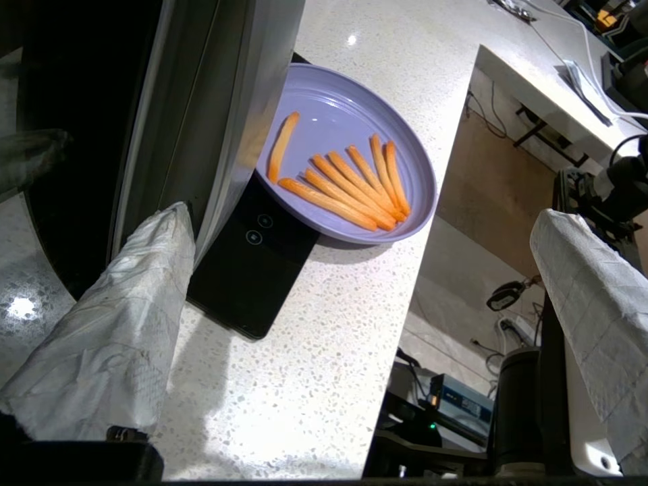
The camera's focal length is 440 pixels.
**Question:** Which of these two is further from the camera: point (501, 209), point (599, 327)?
**Answer:** point (501, 209)

**Question:** In terms of distance to the camera, which is greater: point (287, 345) or point (408, 275)?
**Answer:** point (408, 275)

**Question:** depth check: point (635, 210) vs point (515, 333), which is farther
**Answer:** point (515, 333)

**Question:** Compute the depth of point (378, 195) in camera coordinates.
**Answer:** around 0.388 m

**Question:** how far point (287, 345) from point (408, 275)
**Answer:** around 0.141 m

